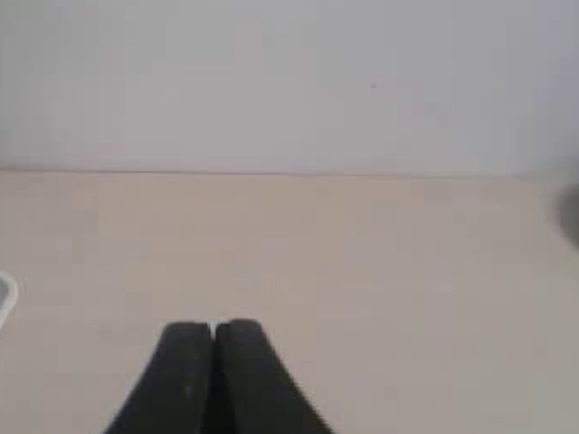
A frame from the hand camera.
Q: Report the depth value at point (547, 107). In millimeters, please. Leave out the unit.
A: 679
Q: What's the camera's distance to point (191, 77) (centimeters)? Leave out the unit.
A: 65.7
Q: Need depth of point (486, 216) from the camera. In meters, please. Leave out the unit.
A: 0.660
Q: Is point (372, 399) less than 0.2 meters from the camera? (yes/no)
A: no
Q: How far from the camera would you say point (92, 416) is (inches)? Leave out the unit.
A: 17.1
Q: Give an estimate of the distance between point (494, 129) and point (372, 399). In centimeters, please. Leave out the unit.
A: 30.6
